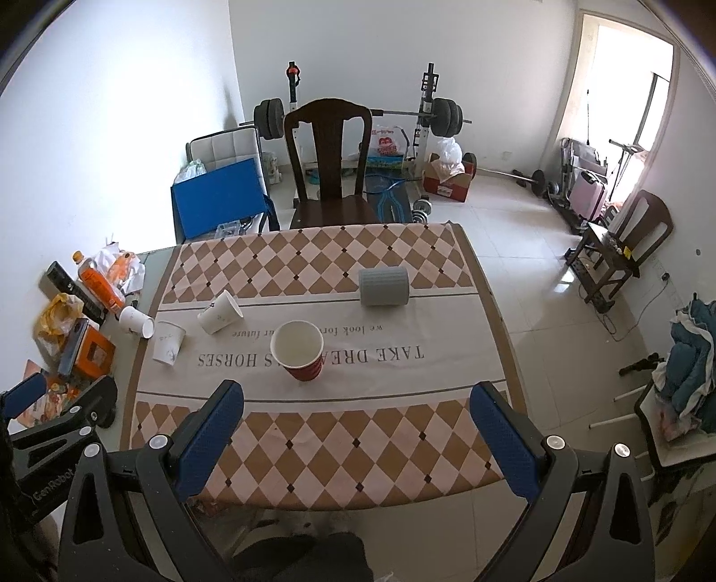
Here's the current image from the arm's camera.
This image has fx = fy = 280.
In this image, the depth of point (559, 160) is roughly 83.5 inches.
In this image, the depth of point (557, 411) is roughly 43.7 inches.
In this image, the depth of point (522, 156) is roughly 89.2 inches.
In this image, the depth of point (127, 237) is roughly 29.9 inches.
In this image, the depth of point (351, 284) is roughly 26.1 inches.
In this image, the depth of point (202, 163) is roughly 47.1 inches.
